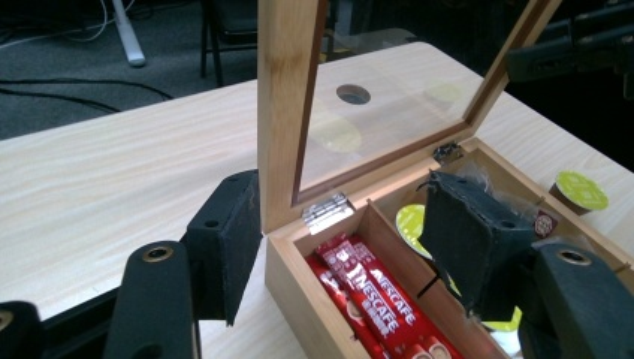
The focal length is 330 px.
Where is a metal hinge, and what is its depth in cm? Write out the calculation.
Pixel: (325, 213)
Endpoints: (321, 201), (333, 224)
Span in pixels = √((333 − 321)² + (224 − 201)²) = 26 px
Real span ≈ 1.8 cm
Distance from the camera = focal length × real span / span in pixels = 330 × 1.8 / 26 = 22.8 cm
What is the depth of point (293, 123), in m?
0.161
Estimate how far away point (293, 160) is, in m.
0.181
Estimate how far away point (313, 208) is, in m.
0.227
